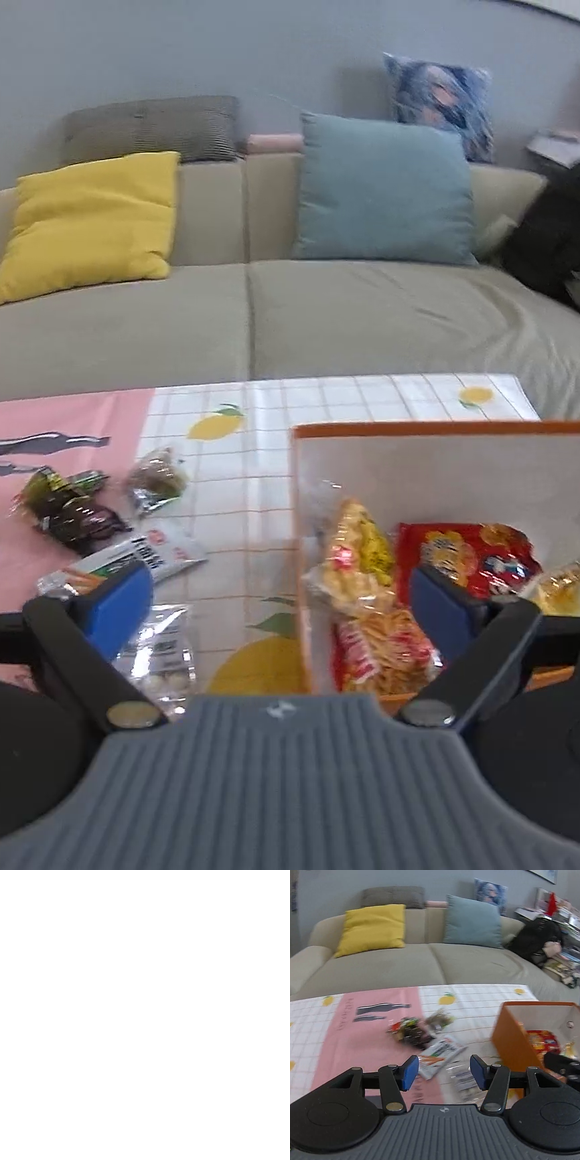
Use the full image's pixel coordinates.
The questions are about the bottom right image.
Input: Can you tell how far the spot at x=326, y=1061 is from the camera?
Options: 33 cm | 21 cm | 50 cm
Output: 33 cm
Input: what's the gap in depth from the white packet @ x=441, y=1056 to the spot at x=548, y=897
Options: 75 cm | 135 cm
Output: 75 cm
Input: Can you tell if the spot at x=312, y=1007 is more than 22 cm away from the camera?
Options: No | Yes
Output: Yes
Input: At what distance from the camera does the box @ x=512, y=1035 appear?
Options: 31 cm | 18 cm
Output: 31 cm
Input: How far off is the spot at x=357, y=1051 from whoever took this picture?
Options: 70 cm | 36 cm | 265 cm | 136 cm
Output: 36 cm
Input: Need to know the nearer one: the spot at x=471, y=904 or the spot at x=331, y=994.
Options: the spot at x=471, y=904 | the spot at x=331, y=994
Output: the spot at x=331, y=994
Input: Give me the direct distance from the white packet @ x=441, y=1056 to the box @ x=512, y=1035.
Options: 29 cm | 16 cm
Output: 16 cm
